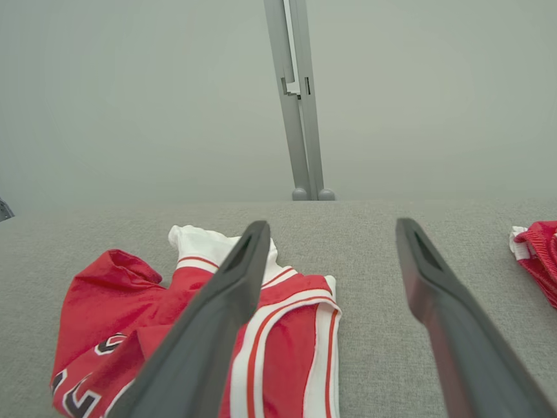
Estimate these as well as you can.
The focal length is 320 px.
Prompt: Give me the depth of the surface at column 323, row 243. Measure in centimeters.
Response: About 36.9 cm.

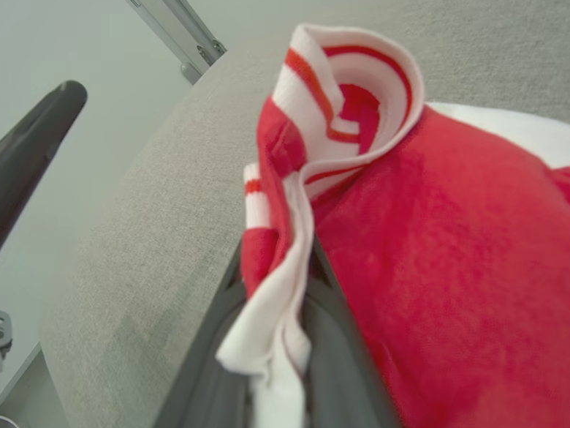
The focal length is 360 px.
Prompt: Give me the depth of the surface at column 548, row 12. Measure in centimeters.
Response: About 21.8 cm.

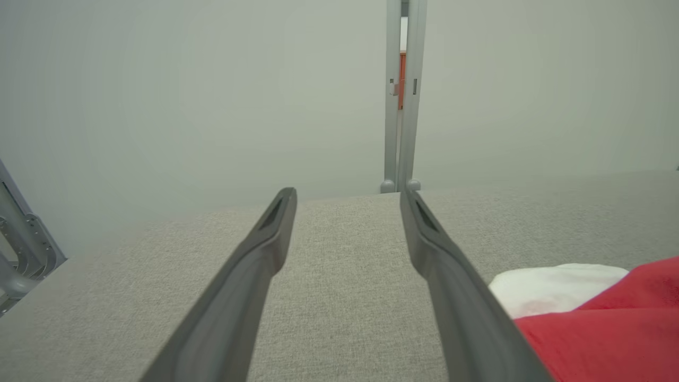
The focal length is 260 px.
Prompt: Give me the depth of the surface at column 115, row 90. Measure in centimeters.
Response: About 57.0 cm.

